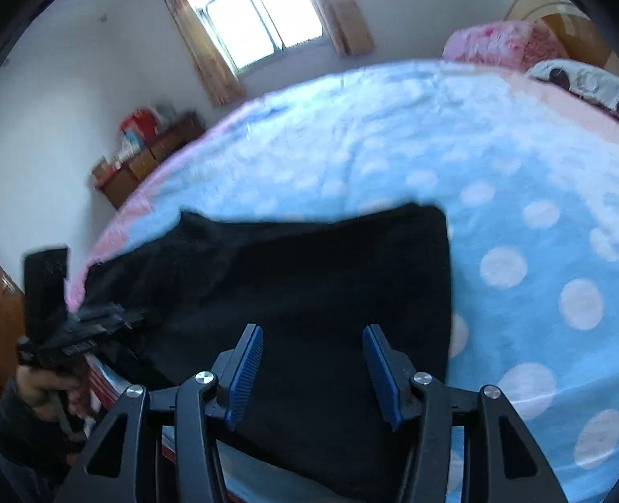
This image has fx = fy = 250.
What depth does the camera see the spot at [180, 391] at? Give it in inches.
I'd say 2.5 inches.
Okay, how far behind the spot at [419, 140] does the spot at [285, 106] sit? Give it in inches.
My estimate is 19.4 inches.
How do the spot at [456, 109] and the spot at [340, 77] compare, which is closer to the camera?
That's the spot at [456, 109].
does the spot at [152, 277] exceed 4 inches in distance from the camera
Yes
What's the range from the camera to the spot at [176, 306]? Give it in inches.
It's roughly 8.4 inches from the lens.
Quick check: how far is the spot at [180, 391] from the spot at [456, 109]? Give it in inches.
That's roughly 19.5 inches.
